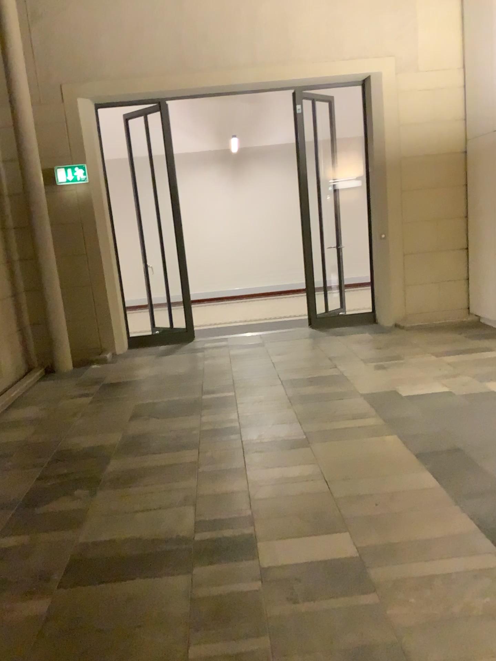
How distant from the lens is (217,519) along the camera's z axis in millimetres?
2887

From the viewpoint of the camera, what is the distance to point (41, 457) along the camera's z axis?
3908mm

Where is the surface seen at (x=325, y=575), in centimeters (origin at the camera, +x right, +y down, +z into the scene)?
(34, 108, 234)

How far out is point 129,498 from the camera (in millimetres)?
3182

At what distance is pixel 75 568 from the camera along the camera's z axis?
2561 millimetres

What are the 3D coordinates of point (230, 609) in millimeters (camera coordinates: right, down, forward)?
(-68, 1143, 2191)

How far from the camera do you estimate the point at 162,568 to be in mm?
2504

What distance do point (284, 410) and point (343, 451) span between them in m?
0.91

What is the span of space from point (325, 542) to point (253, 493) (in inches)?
25.3

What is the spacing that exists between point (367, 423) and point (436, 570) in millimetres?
1727

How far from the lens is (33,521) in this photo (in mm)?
3021

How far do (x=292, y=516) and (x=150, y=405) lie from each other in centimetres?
222

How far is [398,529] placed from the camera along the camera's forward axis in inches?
104

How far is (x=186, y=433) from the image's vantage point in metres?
4.09

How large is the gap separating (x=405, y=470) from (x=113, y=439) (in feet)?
6.93

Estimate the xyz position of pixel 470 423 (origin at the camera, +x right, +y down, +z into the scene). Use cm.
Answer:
(155, 69, 380)

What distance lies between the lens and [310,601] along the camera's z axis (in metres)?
2.19
